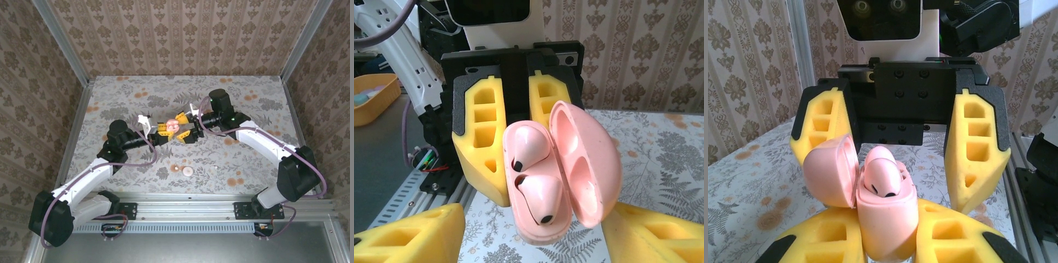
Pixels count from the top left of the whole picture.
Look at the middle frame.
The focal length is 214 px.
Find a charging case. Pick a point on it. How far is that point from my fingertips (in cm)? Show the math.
Where the fingertips would meet: pixel (533, 212), depth: about 9.3 cm
Charging case: pixel (537, 233), depth: about 7.0 cm
Forward = object depth - fingertip depth = 7.0 - 9.3 = -2.3 cm
Right of the fingertips: about 0.1 cm
Down from the fingertips: about -0.2 cm
Straight-line distance = sqrt(forward^2 + right^2 + down^2) = sqrt((-2.3)^2 + 0.1^2 + (-0.2)^2) = 2.3 cm
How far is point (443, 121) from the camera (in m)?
0.40
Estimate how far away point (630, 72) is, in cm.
62.9
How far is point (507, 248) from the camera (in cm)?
33.2
